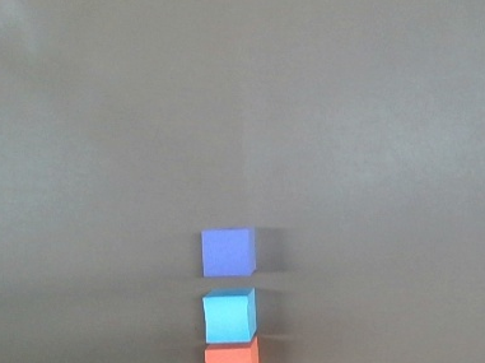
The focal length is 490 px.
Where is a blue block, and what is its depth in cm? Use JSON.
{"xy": [229, 308], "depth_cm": 65.0}
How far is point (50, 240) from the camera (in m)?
0.704
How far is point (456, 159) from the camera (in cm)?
67.2
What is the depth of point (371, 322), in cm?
70.2
